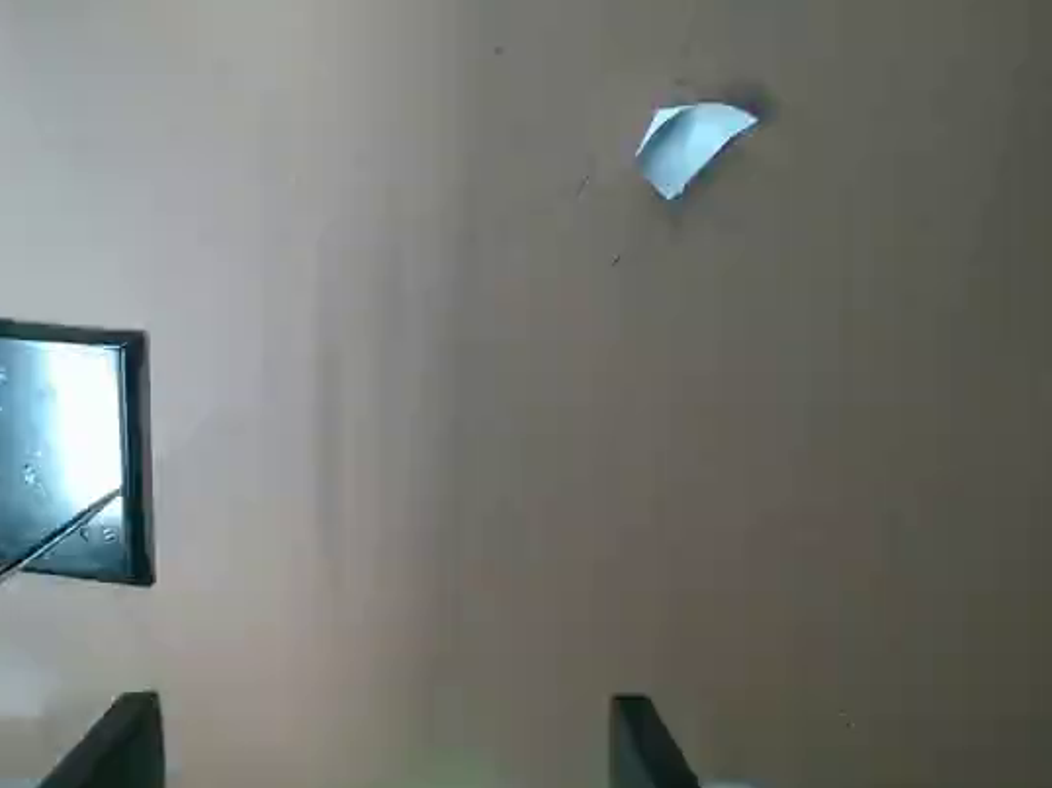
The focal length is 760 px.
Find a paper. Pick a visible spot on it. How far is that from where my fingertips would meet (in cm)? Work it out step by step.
Where the fingertips would meet: pixel (393, 702), depth: about 15.6 cm
Paper: pixel (687, 135), depth: about 48.5 cm
Forward = object depth - fingertip depth = 48.5 - 15.6 = 32.9 cm
Right of the fingertips: about 17.1 cm
Down from the fingertips: about -24.9 cm
Straight-line distance = sqrt(forward^2 + right^2 + down^2) = sqrt(32.9^2 + 17.1^2 + (-24.9)^2) = 44.7 cm
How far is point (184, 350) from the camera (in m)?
0.560
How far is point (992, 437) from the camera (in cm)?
52.7
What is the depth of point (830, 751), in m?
0.613
